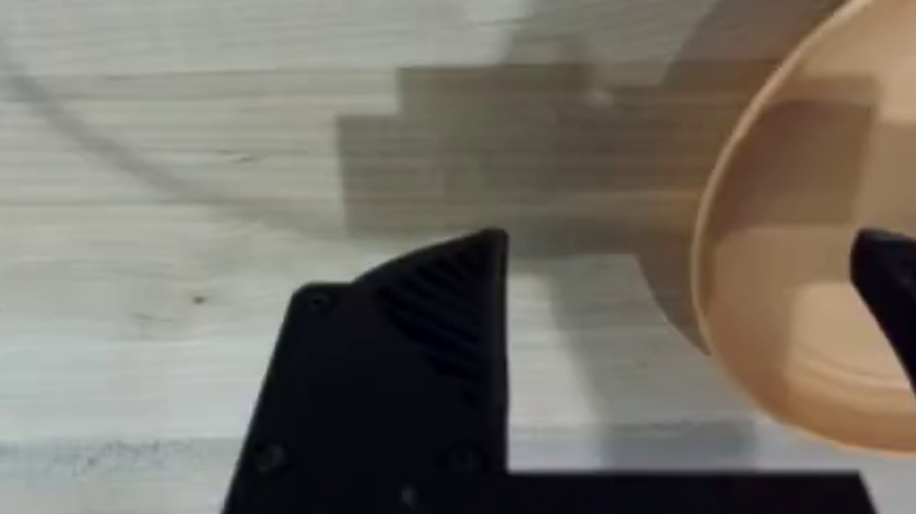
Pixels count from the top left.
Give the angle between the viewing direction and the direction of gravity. Roughly 34 deg
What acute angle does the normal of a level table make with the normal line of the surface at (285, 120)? Roughly 0 deg
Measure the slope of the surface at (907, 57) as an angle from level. Roughly 0 deg
